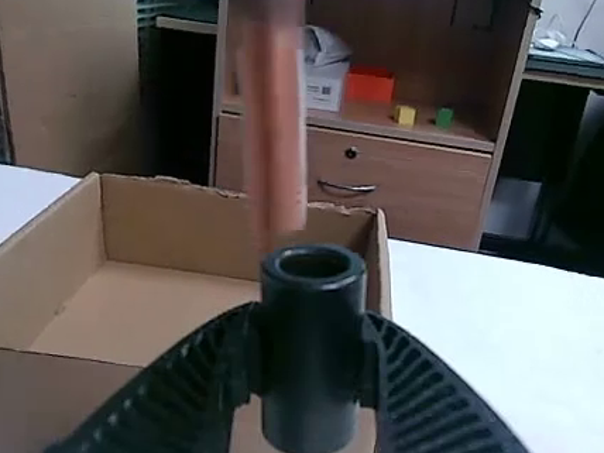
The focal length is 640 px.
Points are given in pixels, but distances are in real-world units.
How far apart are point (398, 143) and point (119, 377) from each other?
2.790 ft

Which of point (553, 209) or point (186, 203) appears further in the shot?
point (553, 209)

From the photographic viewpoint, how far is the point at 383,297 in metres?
0.235

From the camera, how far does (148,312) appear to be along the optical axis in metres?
0.297

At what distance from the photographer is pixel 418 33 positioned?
3.837 ft

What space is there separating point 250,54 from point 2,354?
0.144 metres

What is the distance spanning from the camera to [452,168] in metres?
0.992

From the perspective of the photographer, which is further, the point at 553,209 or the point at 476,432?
the point at 553,209

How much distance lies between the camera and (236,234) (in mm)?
324

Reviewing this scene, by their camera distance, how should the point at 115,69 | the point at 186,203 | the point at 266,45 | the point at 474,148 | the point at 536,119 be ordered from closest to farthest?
the point at 266,45 < the point at 186,203 < the point at 474,148 < the point at 115,69 < the point at 536,119

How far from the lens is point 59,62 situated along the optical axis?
99.9 centimetres

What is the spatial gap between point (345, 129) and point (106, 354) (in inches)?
30.94

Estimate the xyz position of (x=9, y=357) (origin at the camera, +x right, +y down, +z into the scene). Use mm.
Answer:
(-85, 38, 188)

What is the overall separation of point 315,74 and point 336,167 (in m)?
0.173

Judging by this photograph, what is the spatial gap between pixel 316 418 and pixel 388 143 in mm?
899

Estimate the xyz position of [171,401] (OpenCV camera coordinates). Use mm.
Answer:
(-21, 28, 102)

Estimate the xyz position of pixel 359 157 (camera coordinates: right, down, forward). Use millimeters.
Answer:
(92, -111, 1018)

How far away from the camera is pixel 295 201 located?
3.64 inches

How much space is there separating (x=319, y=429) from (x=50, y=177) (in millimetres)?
353

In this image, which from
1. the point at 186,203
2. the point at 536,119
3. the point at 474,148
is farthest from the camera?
the point at 536,119

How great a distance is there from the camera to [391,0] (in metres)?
1.158

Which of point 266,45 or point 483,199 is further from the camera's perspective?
point 483,199

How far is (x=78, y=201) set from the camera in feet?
0.977
